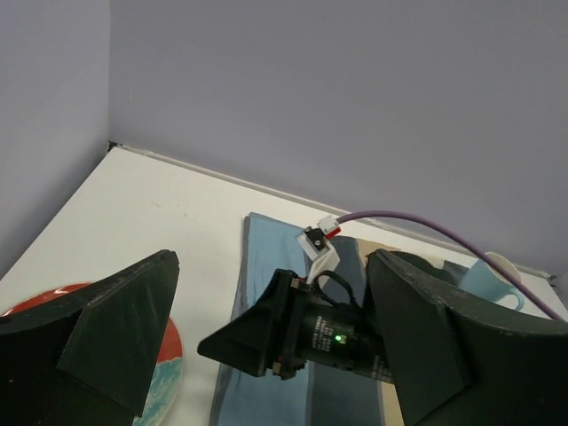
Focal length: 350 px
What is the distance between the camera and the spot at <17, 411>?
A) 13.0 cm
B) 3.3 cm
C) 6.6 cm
C) 6.6 cm
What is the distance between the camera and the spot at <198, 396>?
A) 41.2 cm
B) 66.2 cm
A) 41.2 cm
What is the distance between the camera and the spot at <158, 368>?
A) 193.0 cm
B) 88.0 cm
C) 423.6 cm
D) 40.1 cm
D) 40.1 cm
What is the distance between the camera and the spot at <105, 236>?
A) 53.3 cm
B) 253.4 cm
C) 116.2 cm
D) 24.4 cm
A) 53.3 cm
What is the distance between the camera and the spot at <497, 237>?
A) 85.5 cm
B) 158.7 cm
A) 85.5 cm
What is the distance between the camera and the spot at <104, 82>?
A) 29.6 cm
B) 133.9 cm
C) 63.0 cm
C) 63.0 cm
